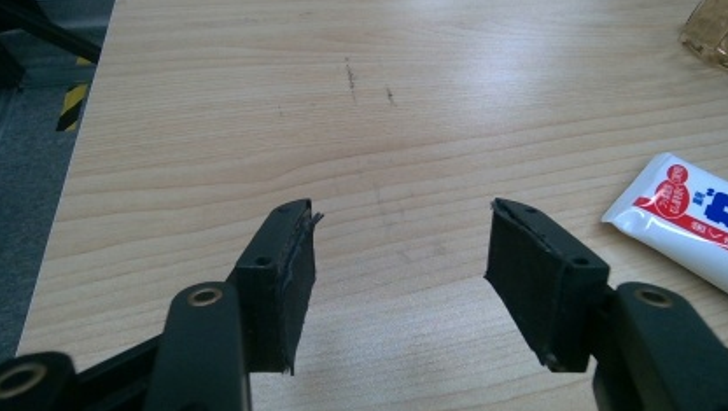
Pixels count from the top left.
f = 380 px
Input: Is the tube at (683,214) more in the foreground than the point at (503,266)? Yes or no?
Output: No
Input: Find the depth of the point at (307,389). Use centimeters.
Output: About 13.3 cm from the camera.
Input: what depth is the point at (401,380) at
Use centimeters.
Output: I'd say 13.6 cm.
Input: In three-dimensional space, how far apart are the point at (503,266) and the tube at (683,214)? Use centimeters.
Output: That's roughly 12.0 cm.
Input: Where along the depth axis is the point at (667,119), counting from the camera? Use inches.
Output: Maybe 8.6 in.
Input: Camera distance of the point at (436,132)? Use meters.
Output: About 0.206 m from the camera.
